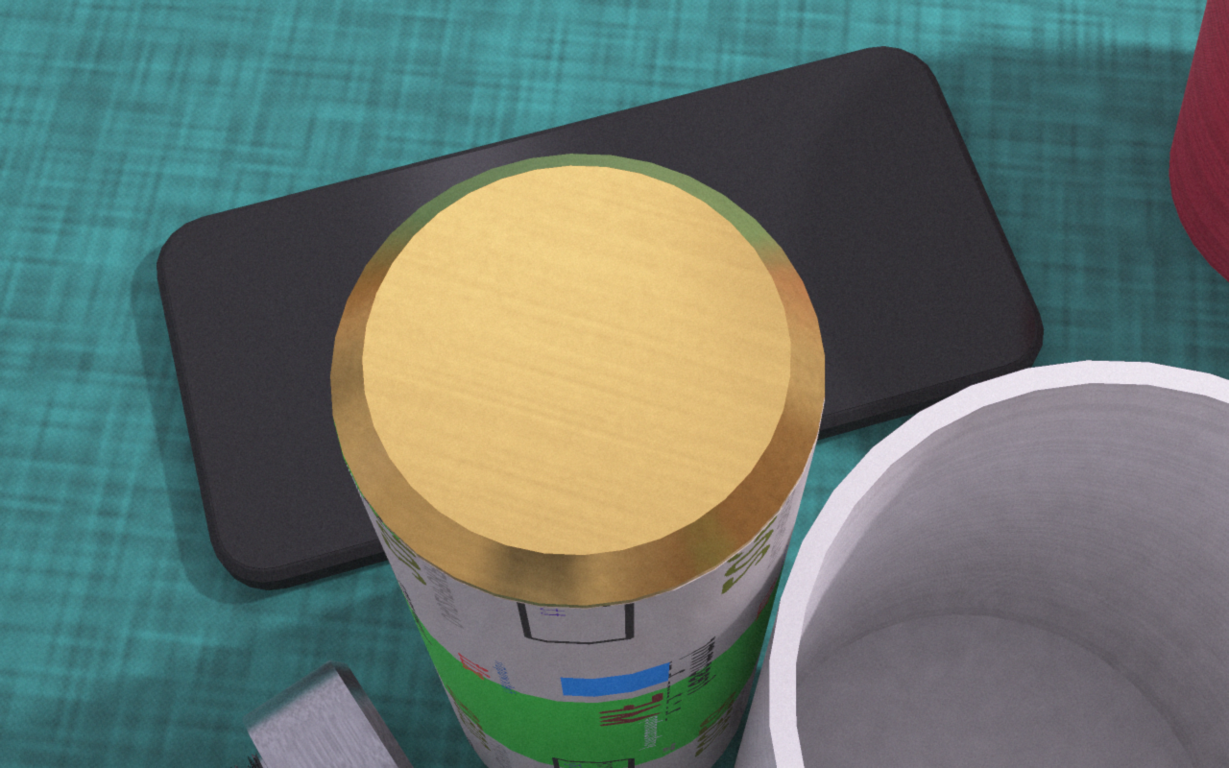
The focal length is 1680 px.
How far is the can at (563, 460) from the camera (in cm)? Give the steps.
Actual size ≈ 4.9 cm
Opposite edges: (345, 460), (810, 460)
Size in pixels = 810 - 345 = 465 px
Depth = focal length · actual size / size in pixels = 1680 · 4.9 / 465 = 17.7 cm
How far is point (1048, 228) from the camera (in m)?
0.334
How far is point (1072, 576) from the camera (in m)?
0.270
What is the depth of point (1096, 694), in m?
0.292
